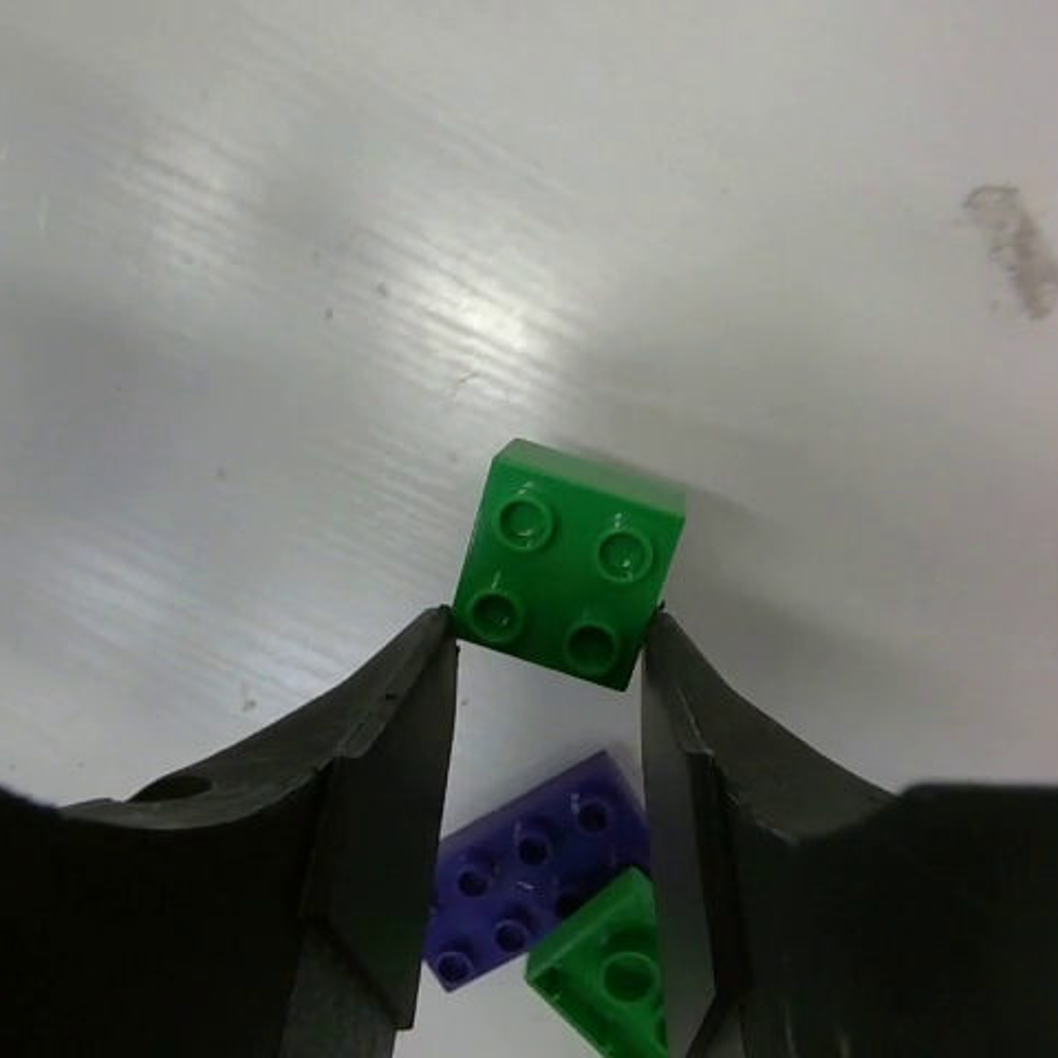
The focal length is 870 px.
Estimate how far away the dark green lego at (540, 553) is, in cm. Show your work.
Actual span ~ 3.0 cm
Edges: (474, 533), (660, 591)
Apparent span = sqrt((660 - 474)**2 + (591 - 533)**2) = 195 px
Distance = focal length * actual span / apparent span = 870 * 3.0 / 195 = 13.4 cm
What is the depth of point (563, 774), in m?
0.201
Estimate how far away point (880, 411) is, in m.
0.188
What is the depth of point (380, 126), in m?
0.182
